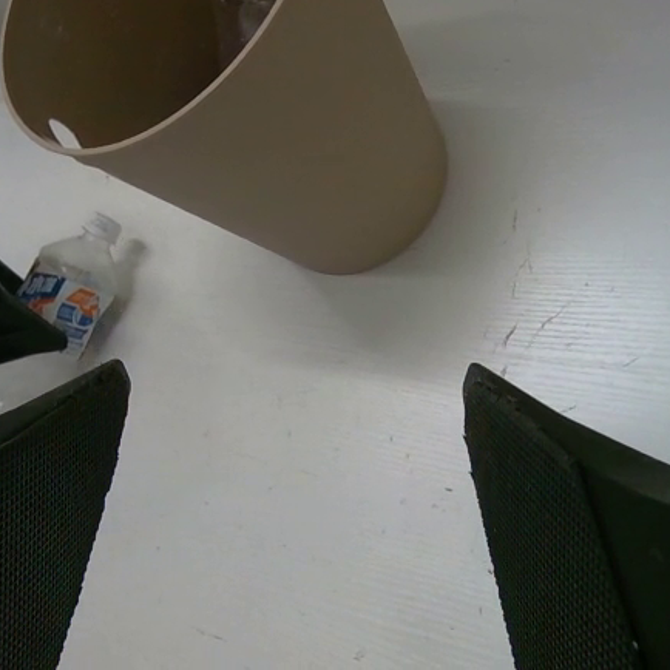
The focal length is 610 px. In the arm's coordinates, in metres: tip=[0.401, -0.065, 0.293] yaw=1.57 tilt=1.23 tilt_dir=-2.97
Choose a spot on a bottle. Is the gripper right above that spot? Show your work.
Bottle: at (70, 284)
Where the gripper would land: (506, 451)
Error right in the image ≈ -0.348 m
Error up in the image ≈ 0.149 m
Image right, in the arm's axes = (cos(yaw), sin(yaw)) = (cos(1.57), sin(1.57)) = (0.001, 1.000)
Image up, in the arm's axes = (-sin(yaw), cos(yaw)) = (-1.000, 0.001)
Move = error right × image right + error up × image up = -0.348 × (0.001, 1.000) + 0.149 × (-1.000, 0.001) = (-0.149, -0.348) m
Target = tip + move = (0.401, -0.065) + (-0.149, -0.348) = (0.252, -0.413) m
Distance to move = √((-0.149)² + (-0.348)²) = 0.379 m
Lined up (within 0.02 m)? 0.379 ≥ 0.02, so no
